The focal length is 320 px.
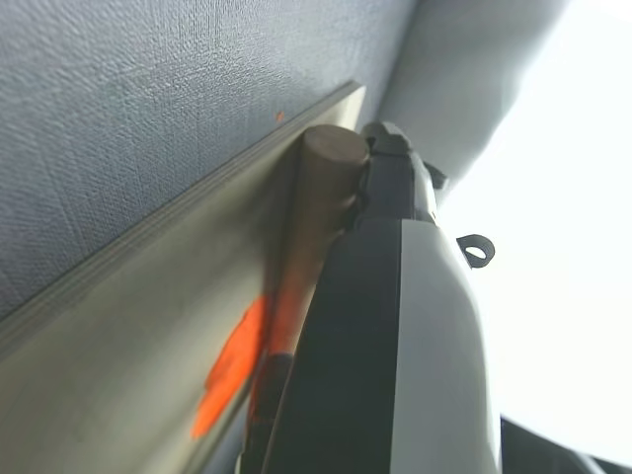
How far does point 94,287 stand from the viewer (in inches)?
2.50

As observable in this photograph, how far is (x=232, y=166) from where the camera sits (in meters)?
0.097

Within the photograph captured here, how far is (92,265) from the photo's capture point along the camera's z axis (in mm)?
65

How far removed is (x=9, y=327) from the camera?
2.12 inches

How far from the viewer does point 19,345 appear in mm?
54
